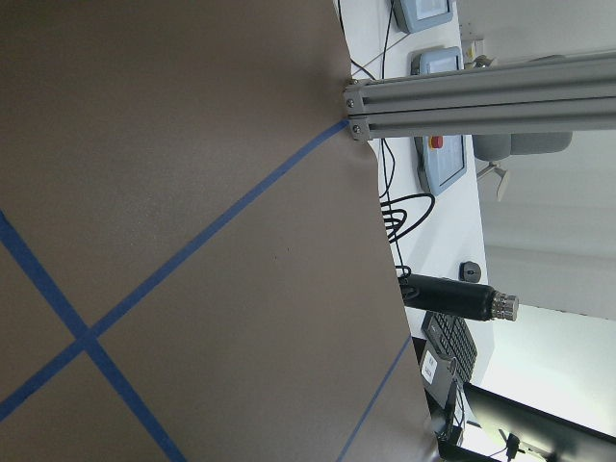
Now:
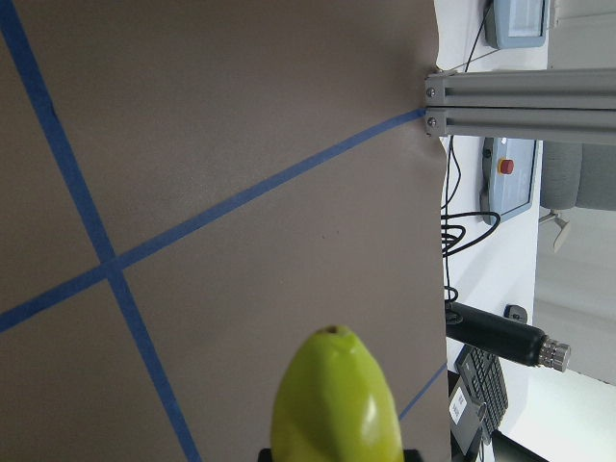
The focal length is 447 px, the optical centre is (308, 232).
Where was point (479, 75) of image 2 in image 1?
[391, 83]
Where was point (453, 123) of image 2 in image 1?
[376, 128]
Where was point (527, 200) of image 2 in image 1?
[463, 165]
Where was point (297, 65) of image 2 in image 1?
[222, 113]
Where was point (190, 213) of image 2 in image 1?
[148, 271]
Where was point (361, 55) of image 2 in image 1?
[279, 86]
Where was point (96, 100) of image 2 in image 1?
[42, 197]
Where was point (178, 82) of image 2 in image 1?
[114, 159]
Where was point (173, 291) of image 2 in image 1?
[147, 344]
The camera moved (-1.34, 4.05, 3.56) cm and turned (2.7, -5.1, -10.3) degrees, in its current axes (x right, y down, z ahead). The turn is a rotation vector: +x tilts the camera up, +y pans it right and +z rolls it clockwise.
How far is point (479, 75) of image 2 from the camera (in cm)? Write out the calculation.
In image 1: (391, 83)
Lens distortion: small
Without the rotation = (391, 83) rotated by (-2.7, 5.1, 10.3) degrees = (455, 124)
Shift in y = 124 - 75 = 49 px
Pixels from centre = 124 - 232 = -108 px
Depth = (focal length × move down - pixels from centre × move ahead) / shift = (447 × 4.05 - (-108) × 3.56) / 49 = (1810.35 - (-384.48)) / 49 = 2194.83 / 49 = 44.8 cm
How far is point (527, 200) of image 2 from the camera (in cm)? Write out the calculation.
In image 1: (463, 165)
Lens distortion: small
Without the rotation = (463, 165) rotated by (-2.7, 5.1, 10.3) degrees = (516, 218)
Shift in y = 218 - 200 = 18 px
Pixels from centre = 218 - 232 = -14 px
Depth = (focal length × move down - pixels from centre × move ahead) / shift = (447 × 4.05 - (-14) × 3.56) / 18 = (1810.35 - (-49.84)) / 18 = 1860.19 / 18 = 103.3 cm
